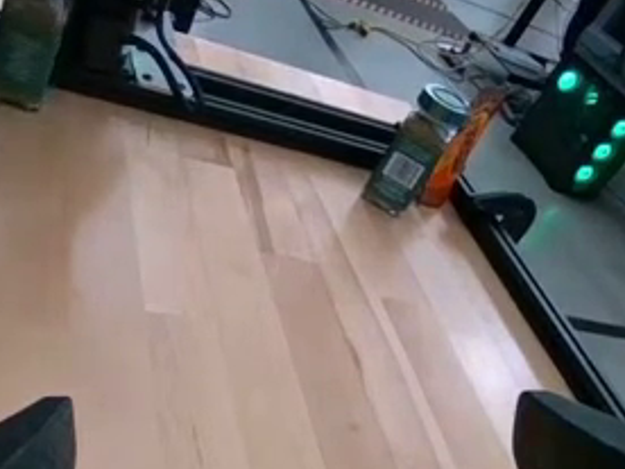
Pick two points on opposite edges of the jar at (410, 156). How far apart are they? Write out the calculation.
Physical size: about 11.2 cm
Opposite edges: (380, 208), (450, 91)
Size in pixels = sqrt((450 - 380)^2 + (208 - 91)^2) = 136 px
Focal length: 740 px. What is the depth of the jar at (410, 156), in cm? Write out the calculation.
Depth = focal length * physical size / size in pixels = 740 * 11.2 / 136 = 60.9 cm
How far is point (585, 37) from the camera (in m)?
3.151
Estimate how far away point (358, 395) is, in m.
0.460
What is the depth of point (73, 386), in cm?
38.2
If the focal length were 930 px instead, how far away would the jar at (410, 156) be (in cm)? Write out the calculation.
Depth = focal length * physical size / size in pixels = 930 * 11.2 / 136 = 76.6 cm
